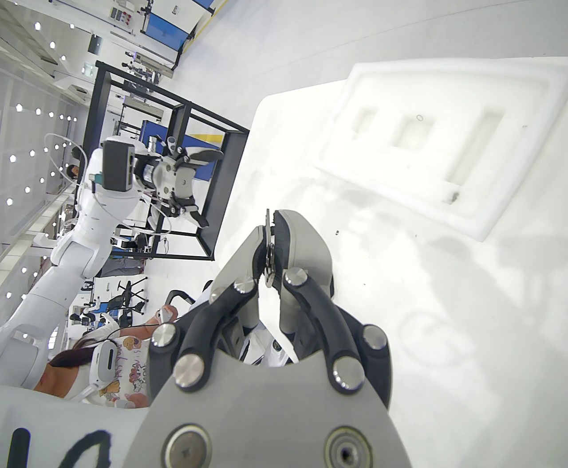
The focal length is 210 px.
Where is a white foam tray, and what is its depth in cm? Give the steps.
Position in the image: (446, 138)
Edges: (405, 205), (470, 59)
Size in the image = √((470 − 405)² + (205 − 59)²) = 160 px
True size ≈ 20.0 cm
Distance from the camera = focal length × true size ÷ size in the image = 210 × 20.0 ÷ 160 = 26.2 cm
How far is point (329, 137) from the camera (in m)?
0.407
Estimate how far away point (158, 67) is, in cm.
437.0
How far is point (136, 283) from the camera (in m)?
3.441
